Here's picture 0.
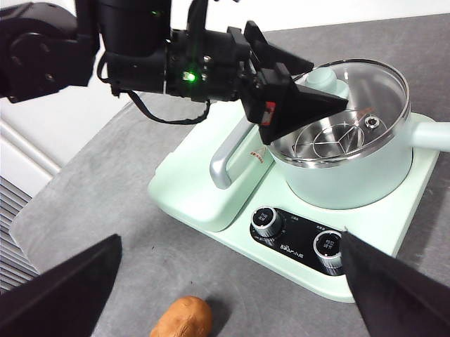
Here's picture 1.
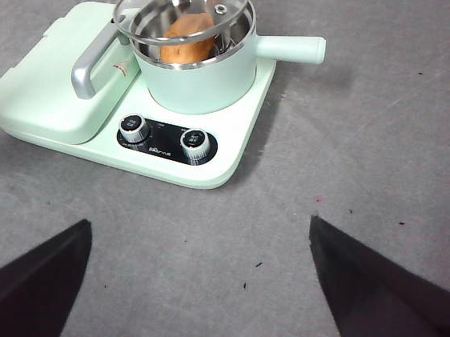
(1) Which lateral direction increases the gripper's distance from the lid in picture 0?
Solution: left
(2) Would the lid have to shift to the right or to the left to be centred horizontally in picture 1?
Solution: right
